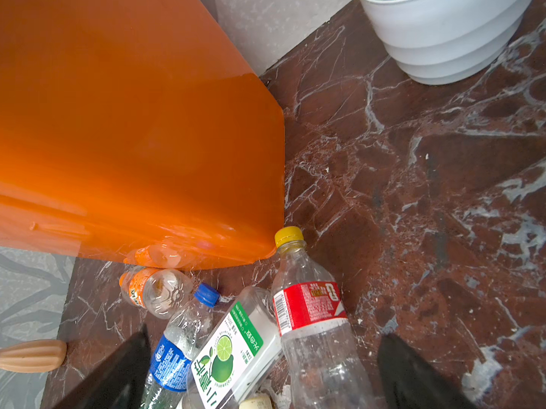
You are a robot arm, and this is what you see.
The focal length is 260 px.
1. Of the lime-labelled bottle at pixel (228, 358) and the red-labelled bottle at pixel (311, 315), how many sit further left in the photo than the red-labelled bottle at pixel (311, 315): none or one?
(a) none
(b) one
(b) one
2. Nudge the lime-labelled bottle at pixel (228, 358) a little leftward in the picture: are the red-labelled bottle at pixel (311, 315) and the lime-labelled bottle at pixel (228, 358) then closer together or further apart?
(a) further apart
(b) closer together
(a) further apart
